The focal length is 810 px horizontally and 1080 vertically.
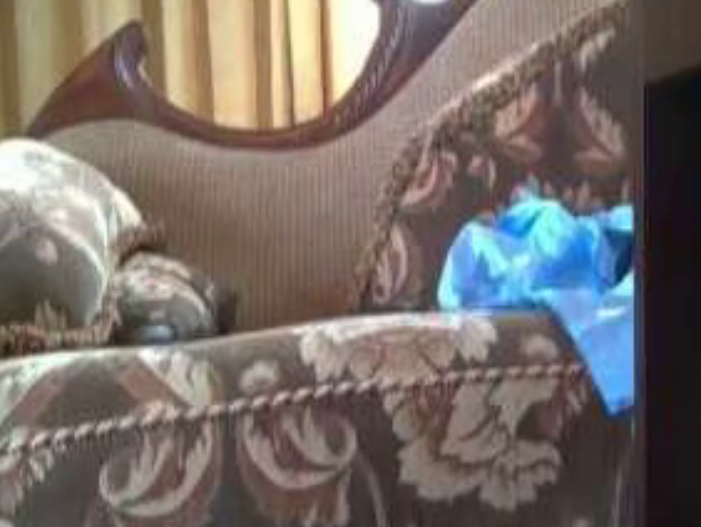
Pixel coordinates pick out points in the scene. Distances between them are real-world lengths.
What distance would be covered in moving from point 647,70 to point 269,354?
1.718 ft

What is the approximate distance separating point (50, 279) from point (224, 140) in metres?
0.757

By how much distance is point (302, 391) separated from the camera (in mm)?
929

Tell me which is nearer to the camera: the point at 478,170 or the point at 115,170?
the point at 478,170

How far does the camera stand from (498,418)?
2.982 ft

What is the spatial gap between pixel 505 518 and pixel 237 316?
91.3 cm

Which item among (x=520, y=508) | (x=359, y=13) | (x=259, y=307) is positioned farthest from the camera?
(x=359, y=13)

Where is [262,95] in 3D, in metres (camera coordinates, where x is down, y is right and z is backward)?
(-0.376, -0.256, -2.477)

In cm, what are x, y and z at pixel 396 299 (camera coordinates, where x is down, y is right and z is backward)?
(5.1, 8.9, -150.4)

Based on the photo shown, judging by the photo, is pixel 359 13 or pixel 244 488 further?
pixel 359 13

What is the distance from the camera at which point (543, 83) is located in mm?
1586

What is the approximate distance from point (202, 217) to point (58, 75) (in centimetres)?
94.7

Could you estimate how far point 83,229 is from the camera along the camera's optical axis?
1326mm

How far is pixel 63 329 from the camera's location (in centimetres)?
113.3

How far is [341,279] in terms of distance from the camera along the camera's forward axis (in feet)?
5.650

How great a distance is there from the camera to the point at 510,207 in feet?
4.560

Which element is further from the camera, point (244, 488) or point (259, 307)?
point (259, 307)

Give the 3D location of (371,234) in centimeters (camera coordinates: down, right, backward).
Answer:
(-4.1, 4.5, -158.1)

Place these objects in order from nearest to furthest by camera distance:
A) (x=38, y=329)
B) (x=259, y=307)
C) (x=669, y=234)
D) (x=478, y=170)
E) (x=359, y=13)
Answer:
(x=669, y=234), (x=38, y=329), (x=478, y=170), (x=259, y=307), (x=359, y=13)

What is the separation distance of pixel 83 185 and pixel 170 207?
29.1 cm

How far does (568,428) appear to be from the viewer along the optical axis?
0.904 meters

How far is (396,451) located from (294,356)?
0.149 metres

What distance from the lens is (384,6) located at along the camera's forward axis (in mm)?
1919
